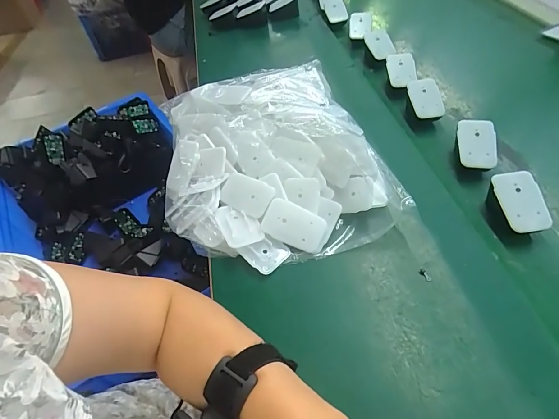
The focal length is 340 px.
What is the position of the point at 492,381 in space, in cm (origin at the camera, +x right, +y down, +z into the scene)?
(17.6, 14.2, 28.1)

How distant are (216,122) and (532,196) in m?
0.389

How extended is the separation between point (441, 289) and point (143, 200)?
0.664 m

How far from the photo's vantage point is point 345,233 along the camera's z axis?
1.292 ft

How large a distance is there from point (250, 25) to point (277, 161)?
0.501 metres

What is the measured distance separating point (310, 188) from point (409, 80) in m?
0.247

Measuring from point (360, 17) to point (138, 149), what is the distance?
20.74 inches

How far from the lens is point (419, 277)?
34.9 centimetres

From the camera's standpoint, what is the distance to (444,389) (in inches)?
11.19

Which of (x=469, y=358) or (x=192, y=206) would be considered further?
(x=192, y=206)

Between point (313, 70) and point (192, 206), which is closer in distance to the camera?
point (192, 206)

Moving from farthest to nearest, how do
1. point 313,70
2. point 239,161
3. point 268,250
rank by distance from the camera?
point 313,70 > point 239,161 > point 268,250

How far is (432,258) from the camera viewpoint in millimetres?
360

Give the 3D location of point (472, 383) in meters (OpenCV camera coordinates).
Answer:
(0.160, 0.144, 0.283)

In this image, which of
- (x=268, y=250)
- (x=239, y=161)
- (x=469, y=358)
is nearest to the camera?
(x=469, y=358)

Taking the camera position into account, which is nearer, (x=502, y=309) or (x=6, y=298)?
(x=6, y=298)

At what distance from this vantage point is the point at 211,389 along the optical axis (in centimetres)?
25.3

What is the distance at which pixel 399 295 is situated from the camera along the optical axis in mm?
340

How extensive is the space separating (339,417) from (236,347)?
0.293 feet

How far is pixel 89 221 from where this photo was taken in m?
0.729

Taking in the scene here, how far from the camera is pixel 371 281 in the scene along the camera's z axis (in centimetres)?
35.3

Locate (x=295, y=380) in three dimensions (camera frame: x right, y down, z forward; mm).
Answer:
(12, 128, 254)

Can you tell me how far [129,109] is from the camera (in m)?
0.769
